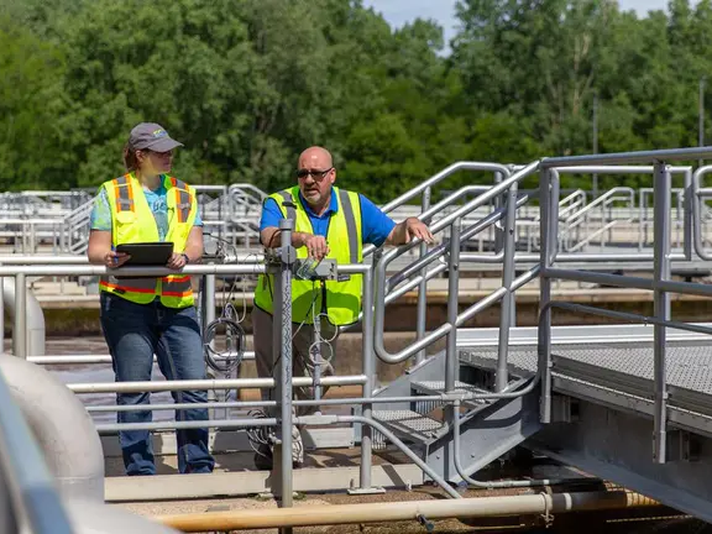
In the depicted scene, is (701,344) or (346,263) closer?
(346,263)

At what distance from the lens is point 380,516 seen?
6.33 m

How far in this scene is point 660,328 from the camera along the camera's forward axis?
602 cm

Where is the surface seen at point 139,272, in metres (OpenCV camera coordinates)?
(-1.02, 0.03, 6.51)

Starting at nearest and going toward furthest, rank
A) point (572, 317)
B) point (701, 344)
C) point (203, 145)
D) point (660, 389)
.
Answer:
point (660, 389), point (701, 344), point (572, 317), point (203, 145)

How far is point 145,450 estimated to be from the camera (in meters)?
6.90

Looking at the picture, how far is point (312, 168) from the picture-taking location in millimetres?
7091

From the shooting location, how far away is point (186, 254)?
6.81 meters

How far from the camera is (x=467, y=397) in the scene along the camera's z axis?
22.9 feet

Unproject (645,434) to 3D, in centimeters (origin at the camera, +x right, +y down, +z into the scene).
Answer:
(136, 79, 648)

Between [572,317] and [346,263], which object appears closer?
[346,263]

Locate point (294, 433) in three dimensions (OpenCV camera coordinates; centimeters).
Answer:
(-31, 84, 699)

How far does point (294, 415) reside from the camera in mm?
7111

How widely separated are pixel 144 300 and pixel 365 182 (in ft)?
218

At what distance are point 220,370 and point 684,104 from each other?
7351 cm

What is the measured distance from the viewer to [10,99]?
68827 mm

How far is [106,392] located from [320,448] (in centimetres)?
193

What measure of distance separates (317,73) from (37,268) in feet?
198

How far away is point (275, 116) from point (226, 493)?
204 ft

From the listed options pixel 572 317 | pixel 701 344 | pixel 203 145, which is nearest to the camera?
pixel 701 344

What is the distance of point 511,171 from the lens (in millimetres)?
9605

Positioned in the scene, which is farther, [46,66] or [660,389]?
[46,66]

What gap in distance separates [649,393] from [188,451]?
7.59 ft
